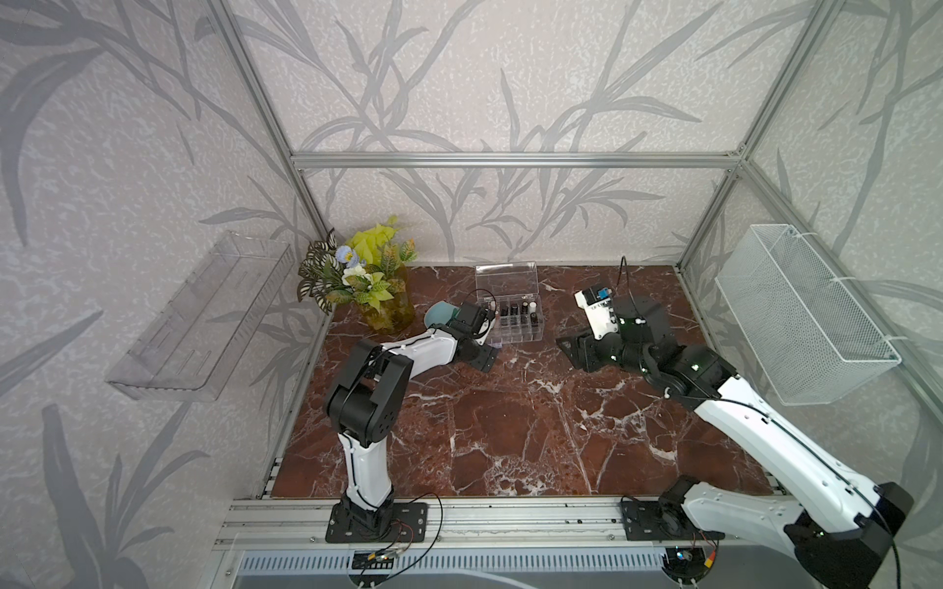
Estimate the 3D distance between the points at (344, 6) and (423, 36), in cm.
16.0
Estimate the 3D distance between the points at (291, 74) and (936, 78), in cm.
118.9
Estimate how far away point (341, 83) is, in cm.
83.8
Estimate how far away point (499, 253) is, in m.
1.242
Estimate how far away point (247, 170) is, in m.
0.834
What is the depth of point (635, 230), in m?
1.182
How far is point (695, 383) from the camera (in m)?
0.472
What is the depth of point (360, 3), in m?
0.727
